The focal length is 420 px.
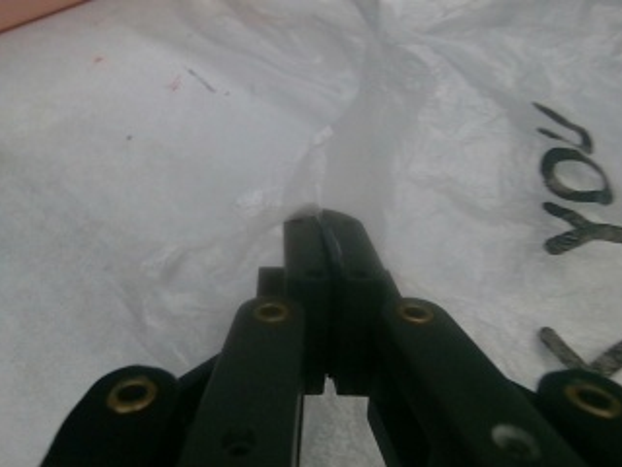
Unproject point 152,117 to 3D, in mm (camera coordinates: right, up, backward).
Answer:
(-68, 50, -177)

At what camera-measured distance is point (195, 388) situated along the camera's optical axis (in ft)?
0.20

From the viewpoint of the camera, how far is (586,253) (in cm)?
14.0

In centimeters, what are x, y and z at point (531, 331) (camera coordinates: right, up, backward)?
(6.6, -2.9, -13.0)

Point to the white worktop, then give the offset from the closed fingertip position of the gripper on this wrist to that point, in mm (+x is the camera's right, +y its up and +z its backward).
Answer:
[20,222], offset (-103, 10, -28)

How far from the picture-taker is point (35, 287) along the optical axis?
12.8 cm

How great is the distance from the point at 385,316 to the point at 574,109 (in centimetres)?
16.5

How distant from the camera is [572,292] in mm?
135

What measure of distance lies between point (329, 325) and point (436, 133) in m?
0.12

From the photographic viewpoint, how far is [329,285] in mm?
81

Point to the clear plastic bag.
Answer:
[380, 117]

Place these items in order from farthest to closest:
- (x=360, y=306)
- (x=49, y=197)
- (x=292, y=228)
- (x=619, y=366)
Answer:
(x=49, y=197) → (x=619, y=366) → (x=292, y=228) → (x=360, y=306)

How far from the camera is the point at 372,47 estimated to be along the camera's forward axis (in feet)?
0.71

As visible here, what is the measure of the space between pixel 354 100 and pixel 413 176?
0.05m

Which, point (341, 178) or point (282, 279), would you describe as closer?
point (282, 279)

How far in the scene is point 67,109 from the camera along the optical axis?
6.90 inches

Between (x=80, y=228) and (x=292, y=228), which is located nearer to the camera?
(x=292, y=228)

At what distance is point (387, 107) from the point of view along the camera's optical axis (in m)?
0.19

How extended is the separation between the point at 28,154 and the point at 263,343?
5.88 inches
